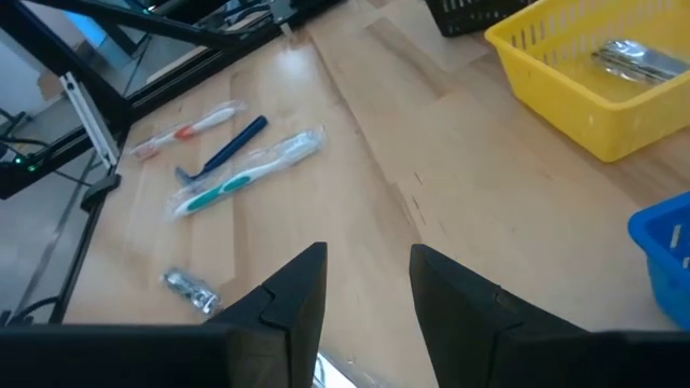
- Guess how far the yellow tray @ x=617, y=113 is from the lens.
(a) 0.041 metres
(b) 0.329 metres
(c) 0.164 metres
(d) 0.082 metres
- c
- Find how much the black basket @ x=460, y=17 is above or below the end effector axis, per the wrist camera.
(a) down: 0.098 metres
(b) up: 0.098 metres
- b
- Should the TCP slide left or right to align with the black basket @ x=460, y=17?
(a) right
(b) left
- a
- Determine the axial distance between the fingertips and the black basket @ x=460, y=17.
(a) 0.268 metres
(b) 0.188 metres
- a
- Do I correct left or right to get aligned with the yellow tray @ x=617, y=113?
(a) right
(b) left
- a
